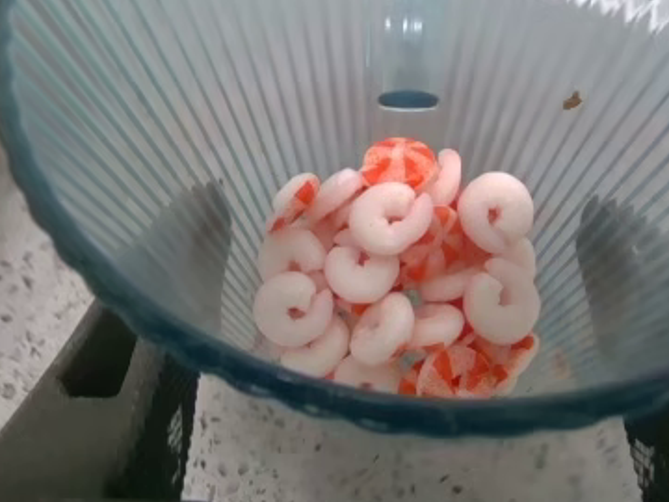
Looking at this photo, what's the depth of the point at column 10, row 302 (centimetres)? Leave out the unit.
Answer: 18.5
Give me the depth of the point at column 69, row 274. Give it in centimetres. Leave out the unit.
Answer: 19.1
how far between the point at column 32, row 309 and the point at column 251, row 434
Give it in centimetres. Leave out the unit.
Answer: 7.6
Can you estimate how far the point at column 69, row 274 is from the point at column 17, row 387 (centimetres)? Leave out the unit.
Answer: 3.6
Distance, the point at column 10, row 302 to the point at column 43, row 339 (centimetres)? Leave out the unit.
Answer: 1.6
From this vantage point, how far off is the point at column 251, row 434 (centimetres)? Leave out the unit.
Answer: 18.0
How far away does the point at column 6, row 209 sit from the point where this was shot (centimetres)? Leave out the unit.
Answer: 19.6
